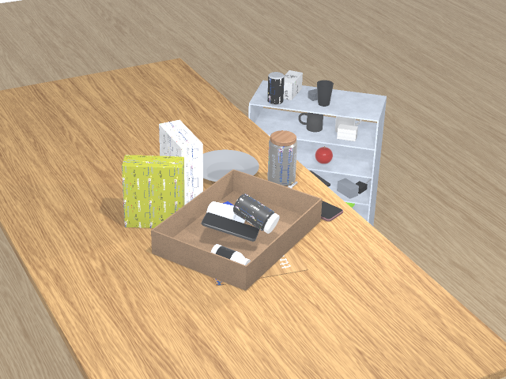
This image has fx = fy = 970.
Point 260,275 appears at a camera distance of 2.5 metres.
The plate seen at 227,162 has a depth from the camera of 3.1 metres.
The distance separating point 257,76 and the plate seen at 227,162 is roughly 2.9 metres.
